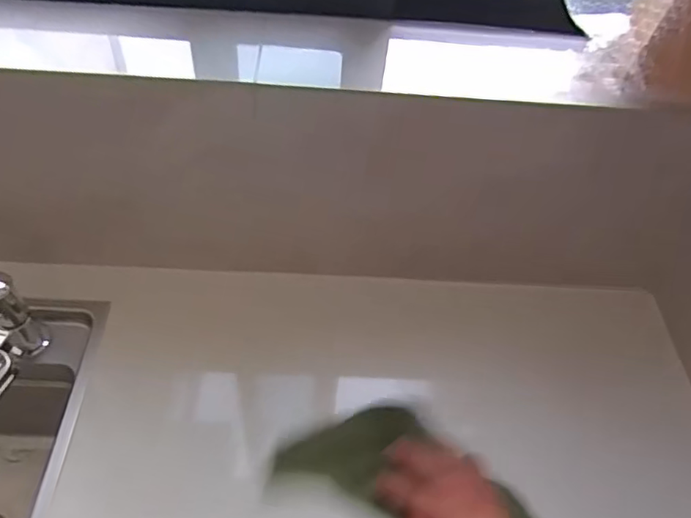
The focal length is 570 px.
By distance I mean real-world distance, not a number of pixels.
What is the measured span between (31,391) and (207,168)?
0.429 m

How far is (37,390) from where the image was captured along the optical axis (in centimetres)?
80.6

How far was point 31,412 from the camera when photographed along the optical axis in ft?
2.620

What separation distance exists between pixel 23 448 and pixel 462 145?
72.1 centimetres

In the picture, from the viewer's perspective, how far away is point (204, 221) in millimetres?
675

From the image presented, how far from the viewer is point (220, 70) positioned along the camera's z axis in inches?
27.50

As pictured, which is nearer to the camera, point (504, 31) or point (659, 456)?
point (504, 31)

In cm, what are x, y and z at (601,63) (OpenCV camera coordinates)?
(25.6, -19.6, 57.7)

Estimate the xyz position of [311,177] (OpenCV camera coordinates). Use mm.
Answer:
(-43, -101, 707)

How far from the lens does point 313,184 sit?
707 mm

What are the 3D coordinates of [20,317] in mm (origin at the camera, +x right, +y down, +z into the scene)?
(-372, 67, 647)

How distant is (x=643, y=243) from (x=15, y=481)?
3.044 feet

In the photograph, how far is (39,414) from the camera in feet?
2.635

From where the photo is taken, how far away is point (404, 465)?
0.581 m

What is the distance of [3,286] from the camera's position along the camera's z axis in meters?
0.607

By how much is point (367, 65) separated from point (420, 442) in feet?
1.408

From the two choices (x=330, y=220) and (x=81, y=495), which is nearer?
(x=81, y=495)

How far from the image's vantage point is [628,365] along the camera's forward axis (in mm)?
789

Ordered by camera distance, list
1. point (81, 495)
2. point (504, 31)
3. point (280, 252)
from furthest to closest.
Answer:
1. point (280, 252)
2. point (504, 31)
3. point (81, 495)

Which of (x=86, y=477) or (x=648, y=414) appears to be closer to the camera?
(x=86, y=477)

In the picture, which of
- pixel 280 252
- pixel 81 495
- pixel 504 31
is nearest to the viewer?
pixel 81 495

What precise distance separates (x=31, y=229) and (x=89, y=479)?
0.378 metres

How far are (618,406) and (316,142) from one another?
54.4cm
